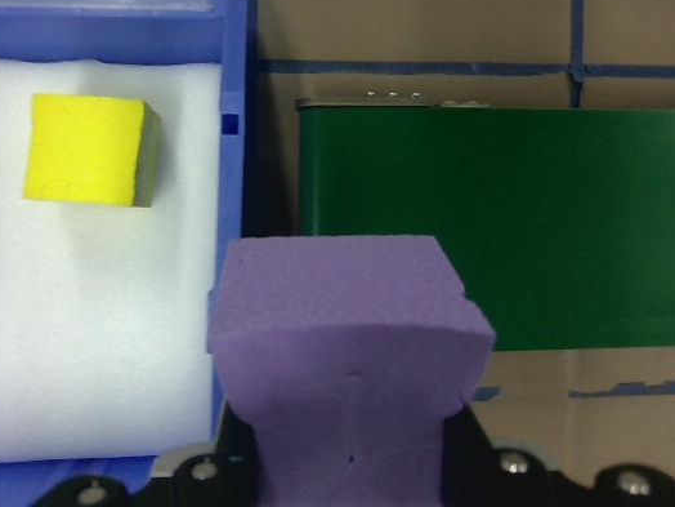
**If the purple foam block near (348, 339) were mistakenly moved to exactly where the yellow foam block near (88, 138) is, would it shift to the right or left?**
left

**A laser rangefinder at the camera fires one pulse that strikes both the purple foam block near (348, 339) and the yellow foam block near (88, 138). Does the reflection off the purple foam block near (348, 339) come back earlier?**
yes

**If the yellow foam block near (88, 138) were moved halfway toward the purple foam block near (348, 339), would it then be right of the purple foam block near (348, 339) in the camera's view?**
no

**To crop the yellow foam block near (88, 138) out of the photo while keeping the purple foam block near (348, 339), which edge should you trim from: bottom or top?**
top

